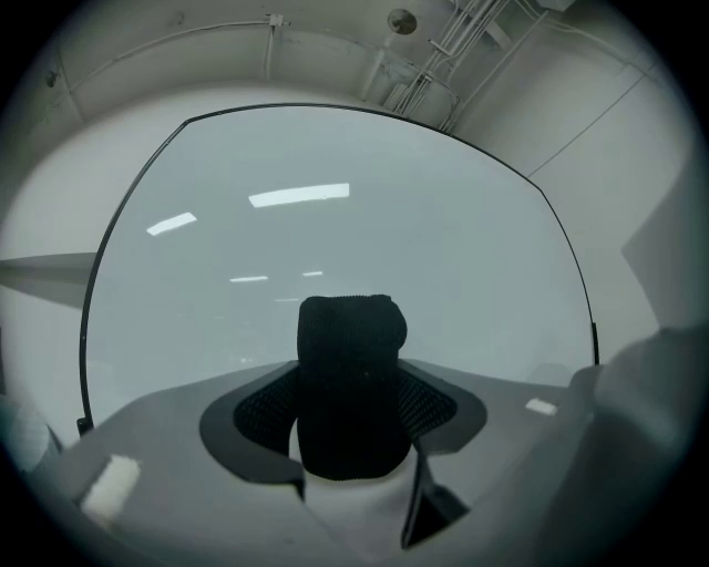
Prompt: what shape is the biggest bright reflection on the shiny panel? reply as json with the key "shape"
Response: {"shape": "rectangle"}

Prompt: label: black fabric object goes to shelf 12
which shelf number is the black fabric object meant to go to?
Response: it's meant to go to shelf 12.

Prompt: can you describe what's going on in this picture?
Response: it's a wide fisheye view of a room, with a big glossy pale panel with a thin dark edge filling most of the middle and bright lights reflected in it. a black fabric-looking object stands in front of it near the bottom, with dark curved pieces on either side. pipes run along the pale ceiling and walls above.

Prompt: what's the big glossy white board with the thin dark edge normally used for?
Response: writing and drawing on

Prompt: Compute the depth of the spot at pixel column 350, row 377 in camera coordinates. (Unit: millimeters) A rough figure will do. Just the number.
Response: 86

